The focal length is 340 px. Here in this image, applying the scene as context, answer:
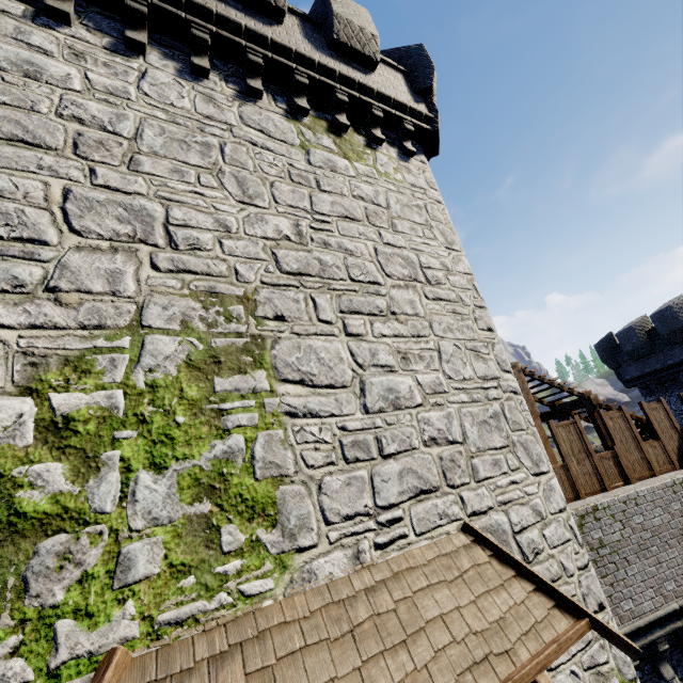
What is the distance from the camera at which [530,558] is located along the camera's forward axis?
5219 millimetres

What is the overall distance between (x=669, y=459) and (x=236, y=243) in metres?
14.2

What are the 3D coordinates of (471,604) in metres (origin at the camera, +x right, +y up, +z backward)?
(1.52, -3.08, -4.00)

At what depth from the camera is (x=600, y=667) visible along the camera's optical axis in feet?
16.4

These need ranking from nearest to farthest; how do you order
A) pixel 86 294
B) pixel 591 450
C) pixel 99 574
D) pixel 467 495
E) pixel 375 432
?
pixel 99 574 → pixel 86 294 → pixel 375 432 → pixel 467 495 → pixel 591 450

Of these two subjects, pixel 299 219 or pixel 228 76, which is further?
pixel 228 76

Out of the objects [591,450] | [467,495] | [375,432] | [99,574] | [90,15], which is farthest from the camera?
[591,450]

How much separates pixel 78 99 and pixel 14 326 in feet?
11.8

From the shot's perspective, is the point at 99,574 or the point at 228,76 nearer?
the point at 99,574

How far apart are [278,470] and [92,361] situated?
2.30m

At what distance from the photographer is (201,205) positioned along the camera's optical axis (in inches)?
199

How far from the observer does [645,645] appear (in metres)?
7.81

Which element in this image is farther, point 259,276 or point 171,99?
point 171,99

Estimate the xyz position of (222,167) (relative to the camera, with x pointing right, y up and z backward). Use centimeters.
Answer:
(-194, 285, -557)

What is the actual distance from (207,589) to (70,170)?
5110mm

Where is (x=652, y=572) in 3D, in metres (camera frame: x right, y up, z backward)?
(7.72, -5.73, -8.48)

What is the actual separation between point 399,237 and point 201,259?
4116 millimetres

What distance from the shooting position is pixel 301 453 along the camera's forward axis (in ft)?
13.8

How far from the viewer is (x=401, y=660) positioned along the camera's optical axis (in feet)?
10.9

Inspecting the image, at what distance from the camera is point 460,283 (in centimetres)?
749

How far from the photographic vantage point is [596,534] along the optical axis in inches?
336

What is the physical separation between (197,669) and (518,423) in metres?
5.89

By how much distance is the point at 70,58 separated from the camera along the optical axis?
198 inches
